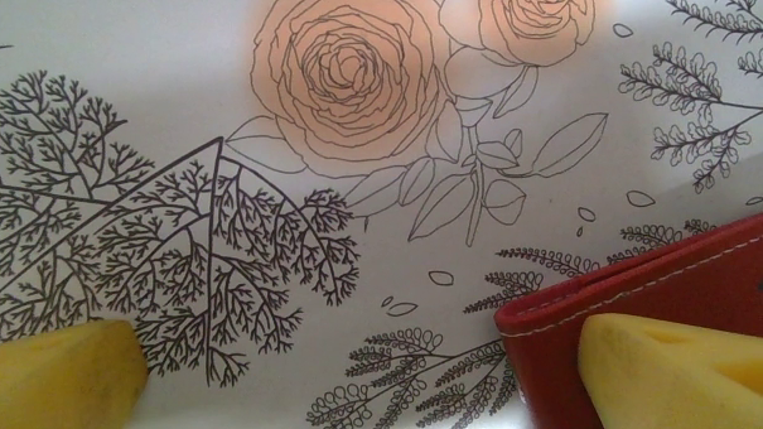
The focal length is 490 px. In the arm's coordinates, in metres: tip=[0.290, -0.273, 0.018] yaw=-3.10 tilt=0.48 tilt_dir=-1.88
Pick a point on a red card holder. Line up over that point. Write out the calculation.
Red card holder: pixel (703, 280)
Going straight down, the gripper lands at: (368, 324)
Offset right in the picture ≈ 0.065 m
Offset up in the picture ≈ 0.007 m
Picture right, in the arm's axes = (cos(yaw), sin(yaw)) = (cos(-3.10), sin(-3.10)) = (-0.999, -0.042)
Picture up, in the arm's axes = (-sin(yaw), cos(yaw)) = (0.042, -0.999)
Move = offset right × picture right + offset up × picture up = 0.065 × (-0.999, -0.042) + 0.007 × (0.042, -0.999) = (-0.065, -0.010) m
Goal = tip + move = (0.290, -0.273) + (-0.065, -0.010) = (0.225, -0.283) m
Distance to move = √((-0.065)² + (-0.010)²) = 0.066 m
Lined up before moving (within 0.02 m)? 0.066 ≥ 0.02, so no
